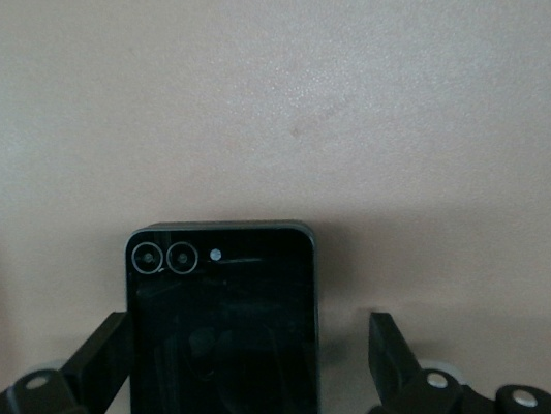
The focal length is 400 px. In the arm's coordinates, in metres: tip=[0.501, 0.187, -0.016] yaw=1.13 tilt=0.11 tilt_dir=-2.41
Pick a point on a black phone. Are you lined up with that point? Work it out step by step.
Black phone: at (223, 292)
Spot straight below the gripper: (251, 321)
Gap right in the picture ≈ -0.006 m
Gap up in the picture ≈ 0.020 m
Picture right, in the arm's axes = (cos(yaw), sin(yaw)) = (cos(1.13), sin(1.13)) = (0.427, 0.904)
Picture up, in the arm's axes = (-sin(yaw), cos(yaw)) = (-0.904, 0.427)
Move = gap right · picture right + gap up · picture up = -0.006 · (0.427, 0.904) + 0.020 · (-0.904, 0.427) = (-0.021, 0.003) m
Goal = tip + move = (0.501, 0.187) + (-0.021, 0.003) = (0.480, 0.190) m
Distance to move = √((-0.021)² + 0.003²) = 0.021 m
Lined up (within 0.02 m)? 0.021 ≥ 0.02, so no
